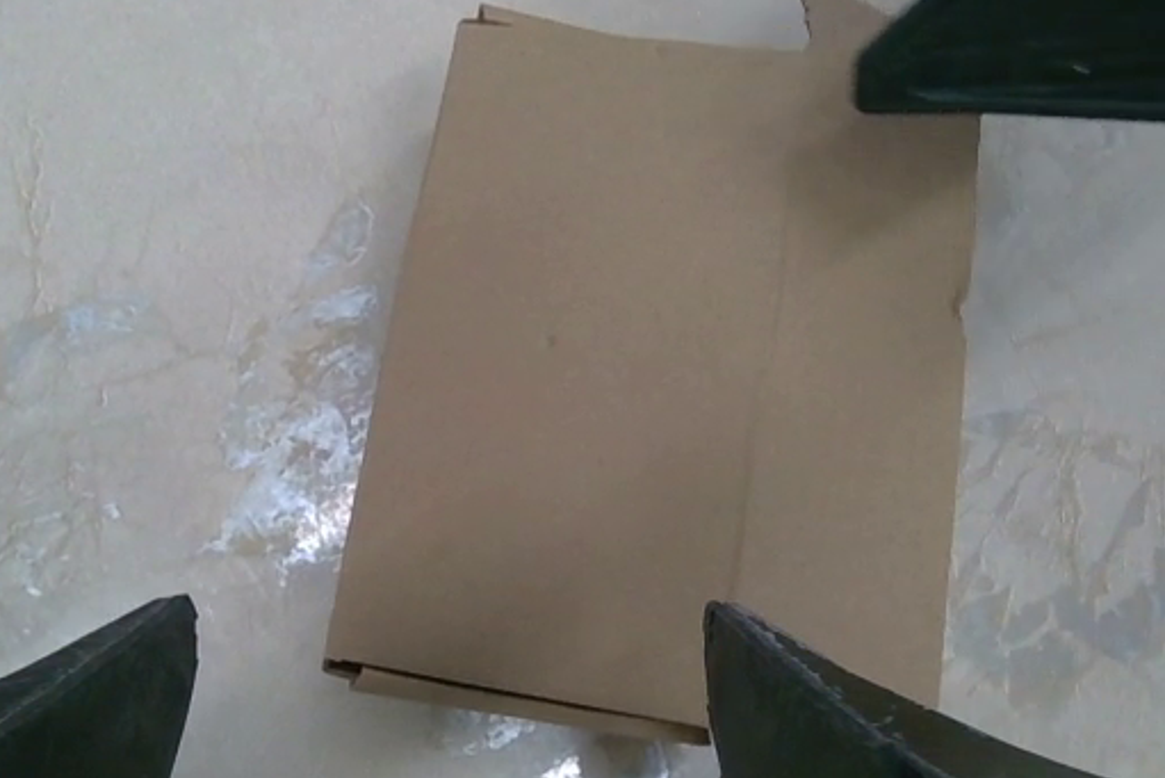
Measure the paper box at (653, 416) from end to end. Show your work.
True size ≈ 17.3 cm
Edge pixels: (627, 734), (685, 45)
Apparent size = √((685 − 627)² + (734 − 45)²) = 691 px
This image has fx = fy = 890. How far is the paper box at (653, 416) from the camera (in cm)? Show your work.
Depth = focal length × true size / apparent size = 890 × 17.3 / 691 = 22.3 cm
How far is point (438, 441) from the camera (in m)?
0.21
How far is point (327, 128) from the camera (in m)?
0.28
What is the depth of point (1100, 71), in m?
0.16
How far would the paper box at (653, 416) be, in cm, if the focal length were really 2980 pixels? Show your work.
Depth = focal length × true size / apparent size = 2980 × 17.3 / 691 = 74.6 cm
